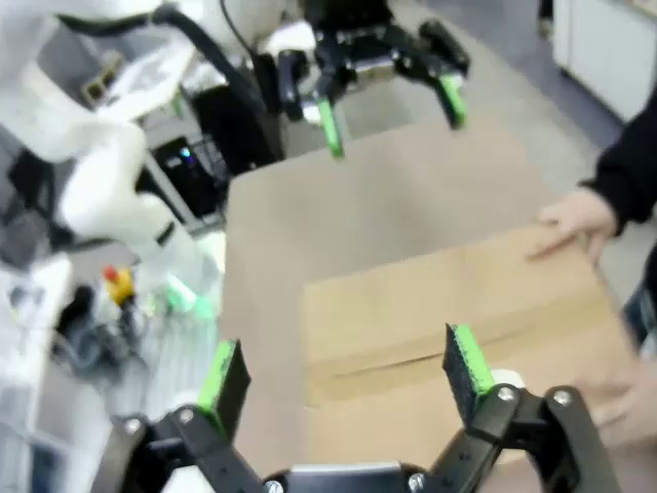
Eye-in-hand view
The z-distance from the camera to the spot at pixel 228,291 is 601 mm.
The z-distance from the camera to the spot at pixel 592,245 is 378 mm.
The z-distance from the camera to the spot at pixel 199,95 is 1474 mm.
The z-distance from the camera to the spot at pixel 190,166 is 1820 mm.
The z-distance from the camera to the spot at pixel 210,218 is 2020 mm.
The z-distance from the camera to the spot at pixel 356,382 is 353 mm.
